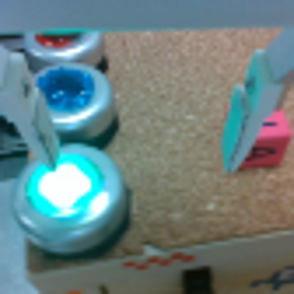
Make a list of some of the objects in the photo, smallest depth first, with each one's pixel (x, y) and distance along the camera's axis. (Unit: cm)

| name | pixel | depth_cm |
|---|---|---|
| round silver push light | [78, 204] | 21.3 |
| pink cube block | [274, 138] | 24.2 |
| round silver push light | [82, 103] | 26.0 |
| round silver push light | [40, 50] | 30.1 |

